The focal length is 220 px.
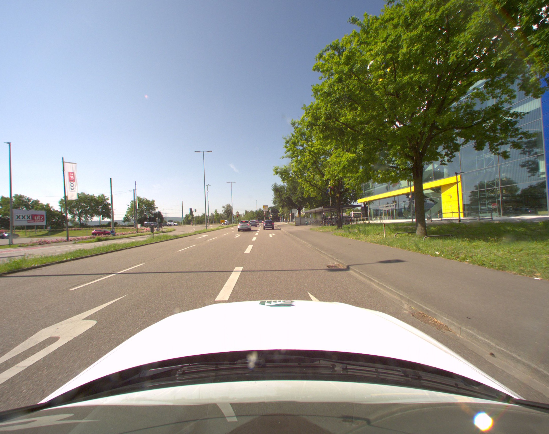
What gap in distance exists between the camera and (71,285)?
5363 mm

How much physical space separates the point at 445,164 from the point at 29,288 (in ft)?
71.3

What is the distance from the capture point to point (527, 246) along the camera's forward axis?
6.89 m

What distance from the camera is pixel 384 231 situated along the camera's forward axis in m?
14.8

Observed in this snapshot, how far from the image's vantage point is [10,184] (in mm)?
28594

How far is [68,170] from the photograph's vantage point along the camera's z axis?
29579 mm

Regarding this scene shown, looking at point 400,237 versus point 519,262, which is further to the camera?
point 400,237

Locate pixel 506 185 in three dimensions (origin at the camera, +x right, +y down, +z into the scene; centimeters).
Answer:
(2262, -298, 2109)

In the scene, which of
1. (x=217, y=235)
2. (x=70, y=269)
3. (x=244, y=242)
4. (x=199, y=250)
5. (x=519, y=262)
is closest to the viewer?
(x=519, y=262)

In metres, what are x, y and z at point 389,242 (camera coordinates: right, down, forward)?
(5.45, 1.18, 10.19)

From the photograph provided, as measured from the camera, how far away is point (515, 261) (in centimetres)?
521

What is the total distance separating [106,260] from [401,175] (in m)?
14.9

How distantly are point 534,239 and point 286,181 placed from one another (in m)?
17.1

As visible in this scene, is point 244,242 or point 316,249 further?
point 244,242

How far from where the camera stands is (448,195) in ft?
92.7

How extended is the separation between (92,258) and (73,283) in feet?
15.8

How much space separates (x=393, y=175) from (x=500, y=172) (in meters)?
18.5

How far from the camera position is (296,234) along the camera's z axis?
21.3 meters

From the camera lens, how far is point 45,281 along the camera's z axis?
584 centimetres

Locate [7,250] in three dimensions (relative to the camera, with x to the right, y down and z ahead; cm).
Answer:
(-2650, 327, 2137)

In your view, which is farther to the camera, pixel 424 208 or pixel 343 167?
pixel 343 167

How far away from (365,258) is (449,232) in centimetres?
768

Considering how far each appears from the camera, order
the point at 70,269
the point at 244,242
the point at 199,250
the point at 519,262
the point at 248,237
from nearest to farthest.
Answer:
the point at 519,262
the point at 70,269
the point at 199,250
the point at 244,242
the point at 248,237
